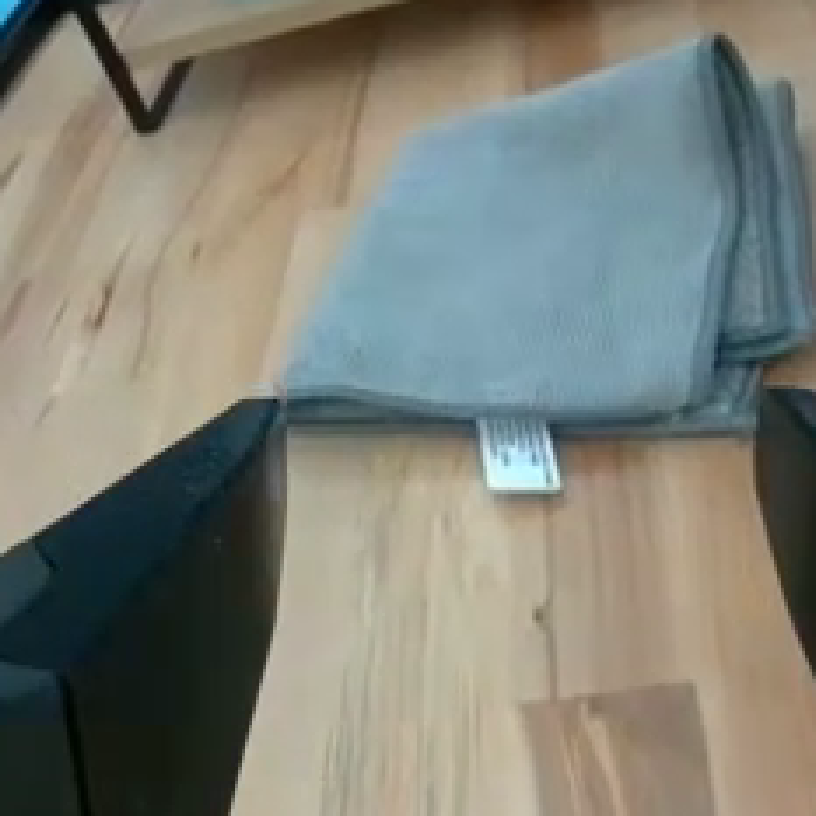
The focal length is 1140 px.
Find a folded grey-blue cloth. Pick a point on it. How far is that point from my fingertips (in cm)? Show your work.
Where the fingertips would meet: at (516, 445), depth ≈ 11.0 cm
Folded grey-blue cloth: at (593, 257), depth ≈ 36.4 cm
Ahead = object depth − fingertip depth = 36.4 − 11.0 = 25.4 cm
Right of the fingertips ≈ 4.8 cm
Down from the fingertips ≈ -1.6 cm
Distance = √(ahead² + right² + down²) = √(25.4² + 4.8² + (-1.6)²) = 25.9 cm
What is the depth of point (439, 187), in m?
0.419
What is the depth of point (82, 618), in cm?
6.4
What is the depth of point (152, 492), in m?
0.083
